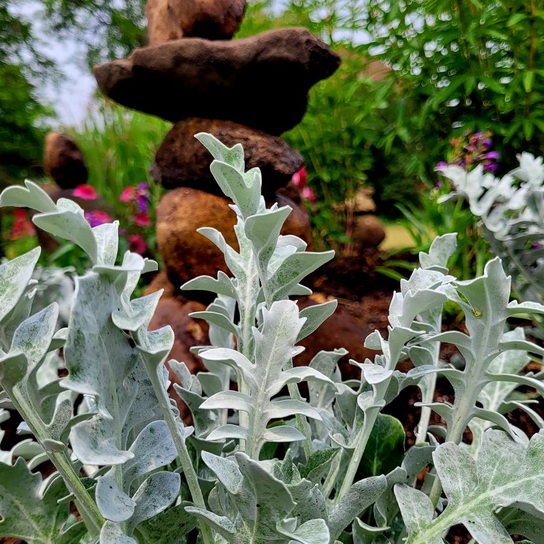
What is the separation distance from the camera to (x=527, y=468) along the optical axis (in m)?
0.46

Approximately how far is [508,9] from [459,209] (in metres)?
0.85

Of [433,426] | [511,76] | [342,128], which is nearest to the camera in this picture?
[433,426]

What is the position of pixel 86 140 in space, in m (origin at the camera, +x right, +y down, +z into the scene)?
(-1.57, -1.11, 3.59)

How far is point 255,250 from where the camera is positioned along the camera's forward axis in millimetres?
487

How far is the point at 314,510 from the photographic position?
0.45 metres

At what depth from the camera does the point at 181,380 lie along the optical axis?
0.69 m

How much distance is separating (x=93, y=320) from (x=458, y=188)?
994 millimetres

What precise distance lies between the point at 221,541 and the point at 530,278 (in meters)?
0.93

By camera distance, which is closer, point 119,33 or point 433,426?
point 433,426

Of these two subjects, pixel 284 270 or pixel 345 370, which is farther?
pixel 345 370

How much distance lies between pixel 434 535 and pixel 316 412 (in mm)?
192

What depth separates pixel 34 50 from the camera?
4.75 metres

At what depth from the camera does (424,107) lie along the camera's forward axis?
1.98 meters

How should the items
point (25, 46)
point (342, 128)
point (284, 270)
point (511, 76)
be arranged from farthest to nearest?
point (25, 46) > point (342, 128) > point (511, 76) > point (284, 270)

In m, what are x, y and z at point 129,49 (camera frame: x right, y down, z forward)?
(-1.60, -2.49, 4.77)

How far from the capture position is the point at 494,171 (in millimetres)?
2020

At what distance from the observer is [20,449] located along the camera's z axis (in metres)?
0.62

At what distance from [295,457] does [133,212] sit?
228cm

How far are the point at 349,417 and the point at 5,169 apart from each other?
5084 mm

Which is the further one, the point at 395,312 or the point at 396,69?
the point at 396,69

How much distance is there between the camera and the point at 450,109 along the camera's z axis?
2154mm

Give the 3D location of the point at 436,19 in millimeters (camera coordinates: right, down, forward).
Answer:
(745, -1148, 1929)
